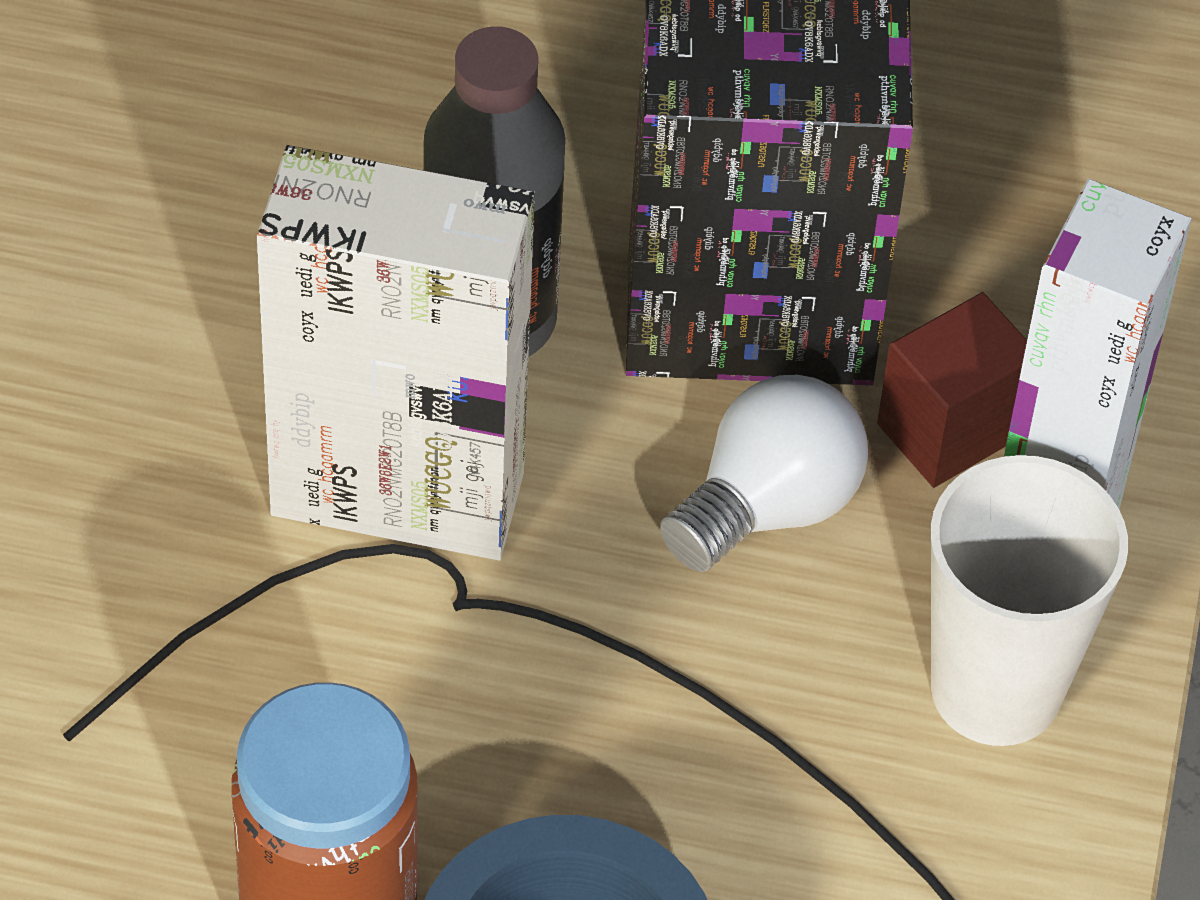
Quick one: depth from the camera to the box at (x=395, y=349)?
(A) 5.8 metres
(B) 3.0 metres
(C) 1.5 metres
C
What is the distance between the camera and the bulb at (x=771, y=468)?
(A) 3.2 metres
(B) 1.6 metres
B
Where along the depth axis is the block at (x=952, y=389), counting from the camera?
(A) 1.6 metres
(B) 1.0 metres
A
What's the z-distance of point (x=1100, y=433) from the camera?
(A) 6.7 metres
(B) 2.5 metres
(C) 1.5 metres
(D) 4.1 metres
C
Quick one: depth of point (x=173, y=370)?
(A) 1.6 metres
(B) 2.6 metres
A
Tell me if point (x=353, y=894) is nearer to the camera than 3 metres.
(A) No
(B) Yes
B
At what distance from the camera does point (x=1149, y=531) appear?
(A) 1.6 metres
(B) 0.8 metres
A
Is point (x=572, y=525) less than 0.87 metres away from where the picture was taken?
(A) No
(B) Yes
A
